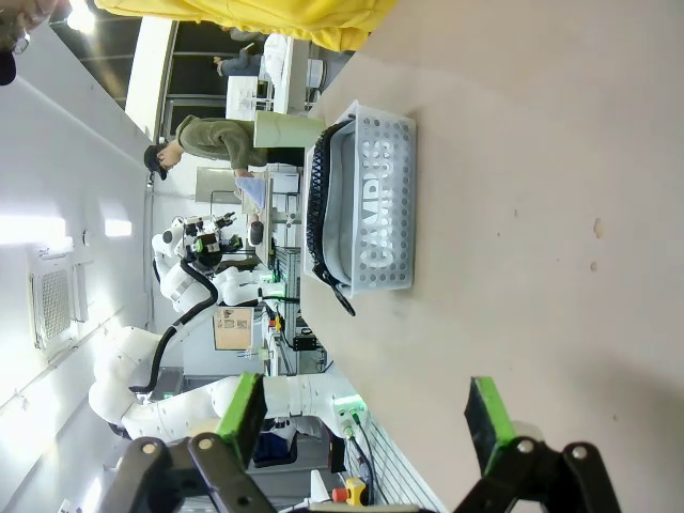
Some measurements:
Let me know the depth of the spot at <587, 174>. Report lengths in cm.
19.8 cm.
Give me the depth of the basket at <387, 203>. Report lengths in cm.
42.4 cm.
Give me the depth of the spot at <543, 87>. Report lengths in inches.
8.9 in.
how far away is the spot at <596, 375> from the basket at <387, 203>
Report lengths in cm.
29.0 cm.
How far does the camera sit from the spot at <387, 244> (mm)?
426 mm.
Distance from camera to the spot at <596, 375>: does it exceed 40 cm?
No.
